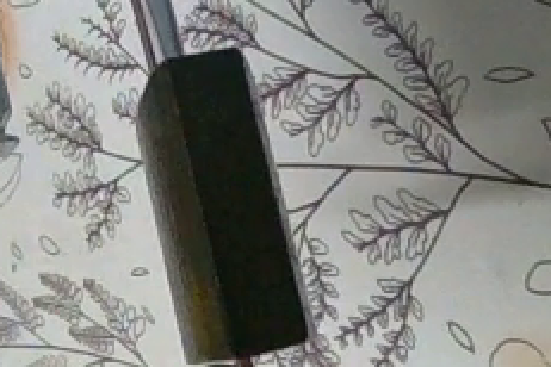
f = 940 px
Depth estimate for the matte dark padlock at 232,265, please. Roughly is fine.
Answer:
9 cm
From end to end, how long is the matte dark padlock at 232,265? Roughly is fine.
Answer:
3 cm
